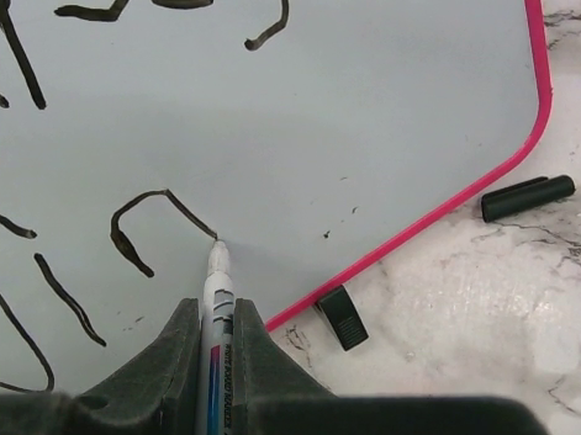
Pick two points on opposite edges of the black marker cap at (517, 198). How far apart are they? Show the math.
Physical size ≈ 4.3 cm
Endpoints: (481, 210), (573, 181)
Apparent size = sqrt((573 - 481)^2 + (210 - 181)^2) = 96 px
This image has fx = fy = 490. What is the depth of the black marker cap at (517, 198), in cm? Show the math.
Depth = focal length * physical size / apparent size = 490 * 4.3 / 96 = 21.9 cm
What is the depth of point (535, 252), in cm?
22.7
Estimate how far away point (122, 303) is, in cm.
19.1
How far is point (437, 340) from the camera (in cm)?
22.7
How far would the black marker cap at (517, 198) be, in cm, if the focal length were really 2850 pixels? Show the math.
Depth = focal length * physical size / apparent size = 2850 * 4.3 / 96 = 127.7 cm
